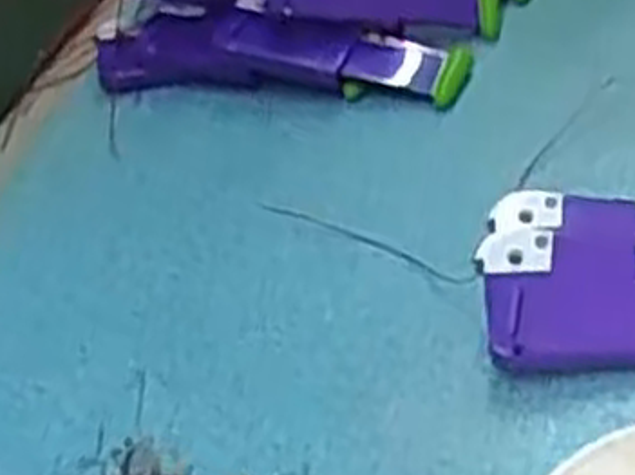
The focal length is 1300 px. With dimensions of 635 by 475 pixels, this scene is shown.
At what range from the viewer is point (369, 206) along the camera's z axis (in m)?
0.538

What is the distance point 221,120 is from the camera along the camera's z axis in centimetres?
61.2

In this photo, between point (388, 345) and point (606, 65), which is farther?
point (606, 65)

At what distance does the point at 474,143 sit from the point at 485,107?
1.04 inches

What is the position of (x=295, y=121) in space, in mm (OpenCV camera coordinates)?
(-10, -53, 595)

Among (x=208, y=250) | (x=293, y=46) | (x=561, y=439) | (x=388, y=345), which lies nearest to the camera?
(x=561, y=439)

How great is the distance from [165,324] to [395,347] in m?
0.090

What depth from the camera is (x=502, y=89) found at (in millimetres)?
596

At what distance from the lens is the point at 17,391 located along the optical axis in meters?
0.485

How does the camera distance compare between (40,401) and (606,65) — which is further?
(606,65)

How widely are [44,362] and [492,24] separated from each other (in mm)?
277

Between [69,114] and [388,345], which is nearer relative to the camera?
[388,345]

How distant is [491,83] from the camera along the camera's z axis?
23.59 inches

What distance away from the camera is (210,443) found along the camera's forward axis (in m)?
0.450

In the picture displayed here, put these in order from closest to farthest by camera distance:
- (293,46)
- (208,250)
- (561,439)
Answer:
(561,439), (208,250), (293,46)

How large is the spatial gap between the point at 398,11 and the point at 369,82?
4.4cm

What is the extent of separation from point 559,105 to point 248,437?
0.216 m

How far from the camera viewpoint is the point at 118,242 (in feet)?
1.805

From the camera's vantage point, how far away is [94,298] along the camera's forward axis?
0.521 m

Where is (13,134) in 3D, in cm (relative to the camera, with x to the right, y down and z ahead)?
(-14.6, -5.0, 63.6)

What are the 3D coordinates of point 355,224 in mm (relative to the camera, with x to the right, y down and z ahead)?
(16, -5, 530)

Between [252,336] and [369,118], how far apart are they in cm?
14.9

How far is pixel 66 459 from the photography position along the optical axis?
0.451 m
